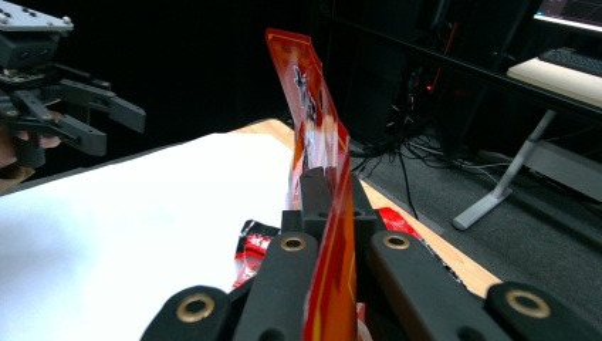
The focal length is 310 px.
Which has the larger distance to the camera, the point at [112, 213] or the point at [369, 138]?
=> It would be the point at [369, 138].
In the actual world, the point at [513, 264] is how far from the point at [178, 67]?
=> That's roughly 1.69 m.
distance from camera to the point at [513, 264]?
=> Somewhere near 1.35 m.
Estimate depth: the point at [193, 233].
=> It's about 0.47 m away.
how far away is the point at [178, 67] from the camera in this shot
=> That's 1.29 m.
Between the point at [381, 20] and the point at [568, 60], which is nearer the lens?
=> The nearer one is the point at [568, 60].
